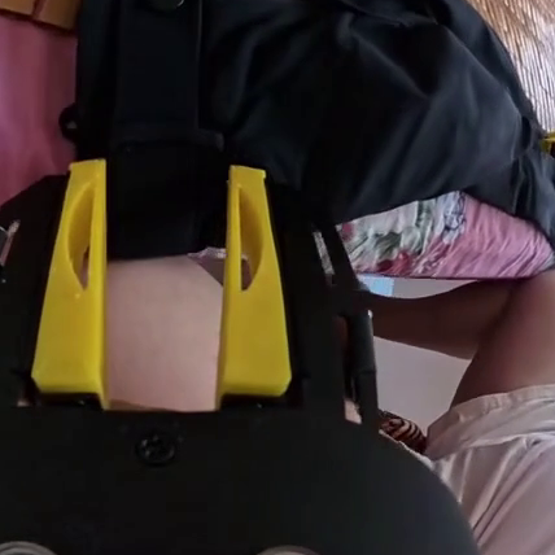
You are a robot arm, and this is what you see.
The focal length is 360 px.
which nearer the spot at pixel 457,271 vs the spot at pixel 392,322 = spot at pixel 457,271
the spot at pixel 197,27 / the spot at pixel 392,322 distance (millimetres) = 922
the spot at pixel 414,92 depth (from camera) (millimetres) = 255
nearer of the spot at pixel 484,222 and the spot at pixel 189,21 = spot at pixel 189,21
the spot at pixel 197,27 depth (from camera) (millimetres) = 181
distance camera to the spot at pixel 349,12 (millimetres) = 246
